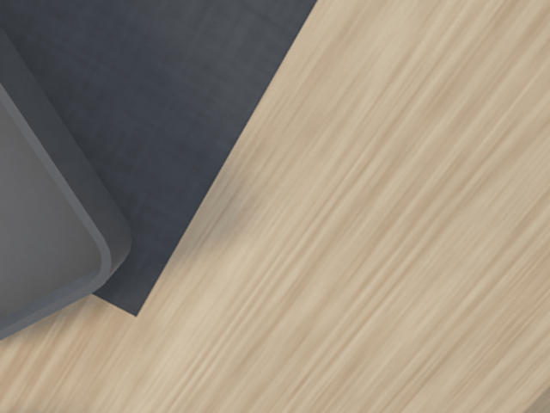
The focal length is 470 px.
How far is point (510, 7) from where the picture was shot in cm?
20.0

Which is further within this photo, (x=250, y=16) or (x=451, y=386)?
(x=451, y=386)

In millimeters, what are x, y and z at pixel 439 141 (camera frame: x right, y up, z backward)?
(75, 30, -216)

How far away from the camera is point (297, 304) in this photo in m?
0.239

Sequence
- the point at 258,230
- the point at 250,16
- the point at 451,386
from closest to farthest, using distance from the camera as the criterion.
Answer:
the point at 250,16 → the point at 258,230 → the point at 451,386

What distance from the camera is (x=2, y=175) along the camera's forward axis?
22.1 centimetres

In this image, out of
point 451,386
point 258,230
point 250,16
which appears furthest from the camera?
point 451,386

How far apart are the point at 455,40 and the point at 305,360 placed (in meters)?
0.171

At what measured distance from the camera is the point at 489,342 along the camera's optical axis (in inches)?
9.56

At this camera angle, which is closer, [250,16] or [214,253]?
[250,16]

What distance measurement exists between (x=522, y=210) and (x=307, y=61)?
0.405 ft

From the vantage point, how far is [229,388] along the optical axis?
0.254m

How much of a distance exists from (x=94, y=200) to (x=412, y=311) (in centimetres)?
16.2

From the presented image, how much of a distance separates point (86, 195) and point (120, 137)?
0.032m

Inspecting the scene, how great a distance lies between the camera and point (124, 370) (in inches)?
9.91

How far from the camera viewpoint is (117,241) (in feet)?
0.697

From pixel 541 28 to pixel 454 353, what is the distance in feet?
0.522

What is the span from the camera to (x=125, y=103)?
21.4cm

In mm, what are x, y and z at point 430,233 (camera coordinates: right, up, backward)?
(75, -13, -228)

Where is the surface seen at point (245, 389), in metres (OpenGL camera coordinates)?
(-0.016, -0.098, -0.253)

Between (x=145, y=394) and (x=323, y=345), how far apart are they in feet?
0.329

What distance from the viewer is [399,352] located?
0.246m

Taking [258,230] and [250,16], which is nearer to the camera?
[250,16]
